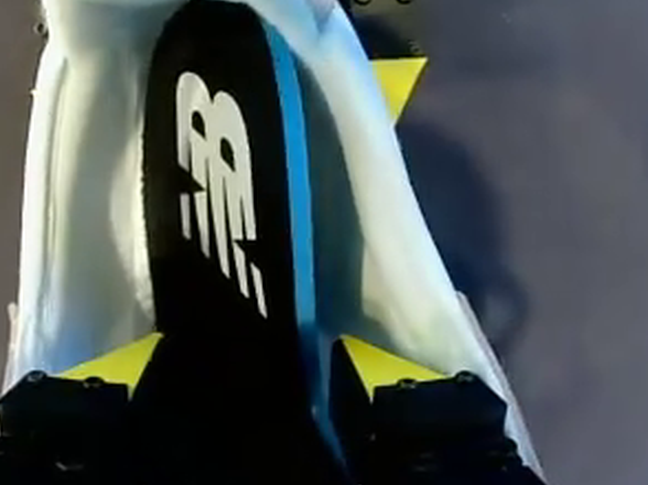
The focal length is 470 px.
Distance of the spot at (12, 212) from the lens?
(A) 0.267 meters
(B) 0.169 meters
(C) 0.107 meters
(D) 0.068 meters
(B)
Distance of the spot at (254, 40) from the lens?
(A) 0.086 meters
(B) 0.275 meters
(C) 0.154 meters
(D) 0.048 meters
(A)
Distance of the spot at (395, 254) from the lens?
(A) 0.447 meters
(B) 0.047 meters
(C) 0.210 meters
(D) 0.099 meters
(D)
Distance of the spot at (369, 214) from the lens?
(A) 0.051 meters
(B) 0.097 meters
(B)
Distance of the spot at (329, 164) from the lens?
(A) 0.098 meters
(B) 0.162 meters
(A)
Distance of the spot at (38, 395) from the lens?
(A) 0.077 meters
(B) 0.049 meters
(A)
